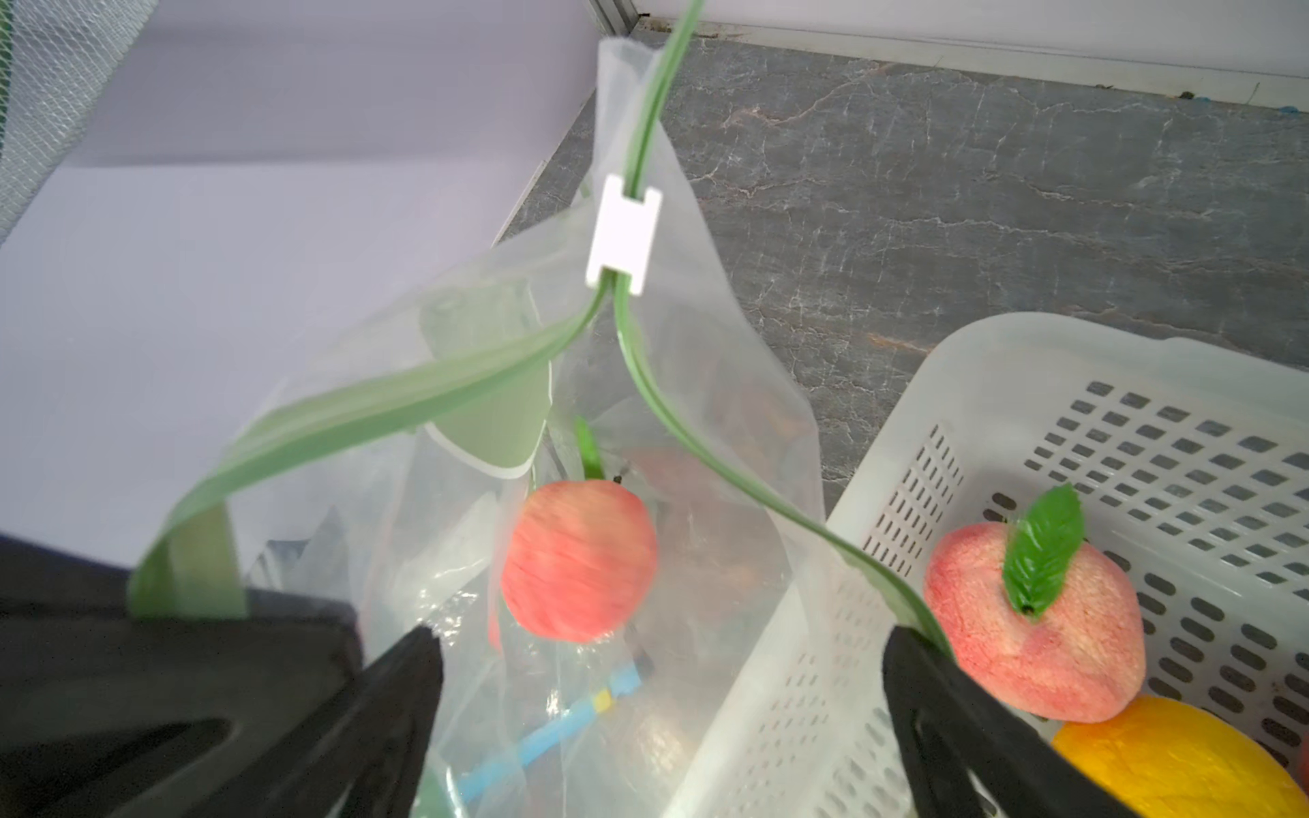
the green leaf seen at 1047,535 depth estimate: 0.178 m
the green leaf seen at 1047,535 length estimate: 0.050 m
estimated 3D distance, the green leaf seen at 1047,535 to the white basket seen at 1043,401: 0.052 m
